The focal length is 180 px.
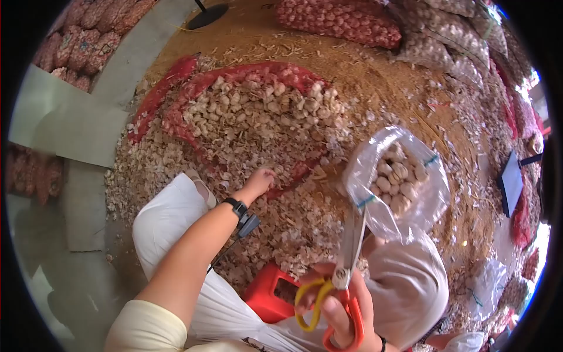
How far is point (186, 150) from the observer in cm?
86.3

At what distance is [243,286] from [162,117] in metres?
1.055

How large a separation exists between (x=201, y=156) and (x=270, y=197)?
1.310 feet

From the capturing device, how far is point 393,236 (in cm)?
31.9

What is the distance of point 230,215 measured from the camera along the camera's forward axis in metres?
0.391

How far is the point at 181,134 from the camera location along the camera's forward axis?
0.751 m

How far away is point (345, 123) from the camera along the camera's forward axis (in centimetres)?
69.9

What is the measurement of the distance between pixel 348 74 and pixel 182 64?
1003 millimetres

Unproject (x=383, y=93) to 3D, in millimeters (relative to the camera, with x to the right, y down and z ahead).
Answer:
(502, -420, 699)

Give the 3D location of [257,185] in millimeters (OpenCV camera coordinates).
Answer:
(-60, 14, 471)

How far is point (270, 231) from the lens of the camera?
2.381ft

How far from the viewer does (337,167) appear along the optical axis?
0.683 m

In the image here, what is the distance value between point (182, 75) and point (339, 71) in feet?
2.979

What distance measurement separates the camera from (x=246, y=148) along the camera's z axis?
2.510 ft

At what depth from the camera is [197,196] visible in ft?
1.945

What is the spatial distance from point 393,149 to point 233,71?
71.5 cm

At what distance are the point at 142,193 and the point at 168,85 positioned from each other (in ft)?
2.343

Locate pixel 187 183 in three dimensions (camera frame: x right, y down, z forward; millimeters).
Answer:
(-319, 12, 567)
